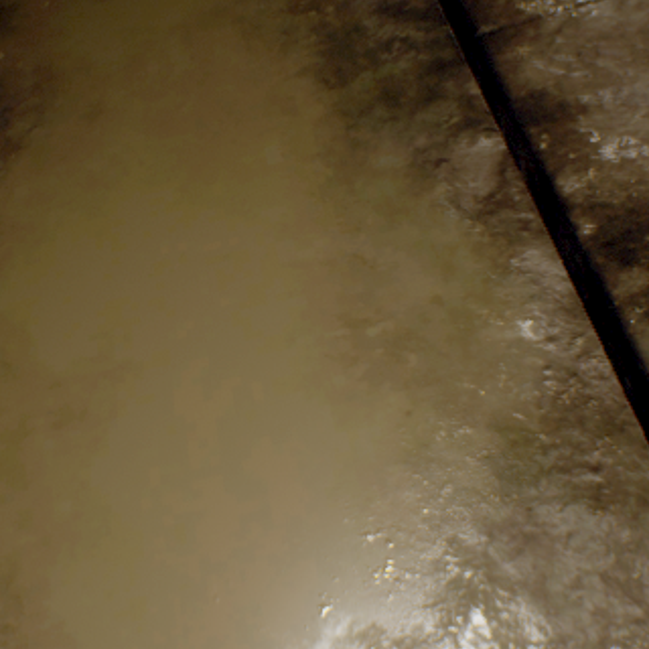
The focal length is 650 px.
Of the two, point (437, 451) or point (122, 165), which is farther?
point (122, 165)

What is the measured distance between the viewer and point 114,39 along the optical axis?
189 cm

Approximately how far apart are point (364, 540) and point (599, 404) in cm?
50

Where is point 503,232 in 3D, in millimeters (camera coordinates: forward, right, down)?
(1484, 375, -206)

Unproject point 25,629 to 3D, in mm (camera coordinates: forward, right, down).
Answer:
(1196, -568, 575)

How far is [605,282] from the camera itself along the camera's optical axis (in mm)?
1285

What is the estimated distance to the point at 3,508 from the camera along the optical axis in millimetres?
1295

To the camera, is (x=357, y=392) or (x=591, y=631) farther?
(x=357, y=392)

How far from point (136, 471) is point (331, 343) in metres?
0.48

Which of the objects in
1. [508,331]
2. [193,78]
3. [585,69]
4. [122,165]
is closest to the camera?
[508,331]

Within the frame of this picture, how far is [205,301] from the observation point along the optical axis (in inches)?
57.7

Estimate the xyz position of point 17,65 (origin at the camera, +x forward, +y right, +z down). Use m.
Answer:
(1.88, -0.98, -0.83)

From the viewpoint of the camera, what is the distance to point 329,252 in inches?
58.9

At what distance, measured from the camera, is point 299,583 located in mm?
1210

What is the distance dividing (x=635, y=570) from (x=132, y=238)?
3.94 feet

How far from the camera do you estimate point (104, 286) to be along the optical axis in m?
1.50

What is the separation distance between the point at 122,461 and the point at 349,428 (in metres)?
0.47

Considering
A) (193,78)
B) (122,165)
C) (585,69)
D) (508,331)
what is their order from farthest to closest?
(193,78)
(122,165)
(585,69)
(508,331)

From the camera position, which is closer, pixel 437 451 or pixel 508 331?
pixel 437 451

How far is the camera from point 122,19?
1.93m

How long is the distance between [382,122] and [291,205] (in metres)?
0.33

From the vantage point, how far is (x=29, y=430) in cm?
136

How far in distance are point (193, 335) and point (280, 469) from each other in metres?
0.35
